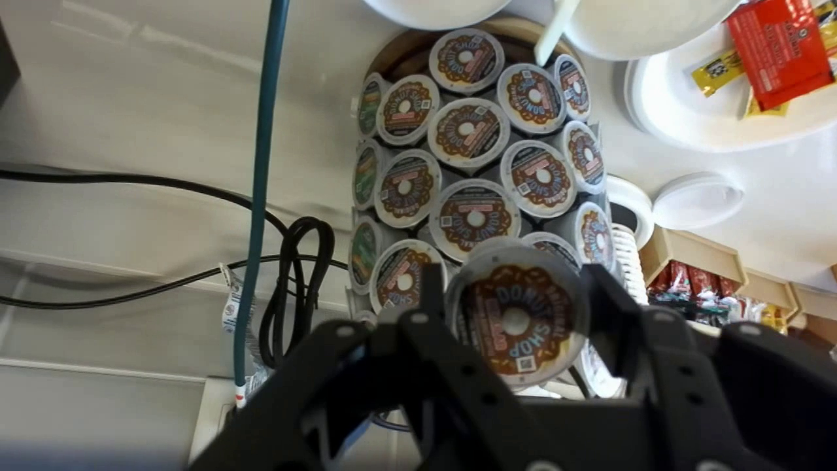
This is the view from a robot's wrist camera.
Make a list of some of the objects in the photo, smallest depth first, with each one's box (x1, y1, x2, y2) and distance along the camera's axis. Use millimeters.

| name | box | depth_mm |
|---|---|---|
| teal cable | [233, 0, 290, 408] | 331 |
| red packet | [727, 0, 834, 111] | 345 |
| white oval plate | [626, 25, 837, 152] | 407 |
| white plastic lid | [653, 172, 745, 230] | 534 |

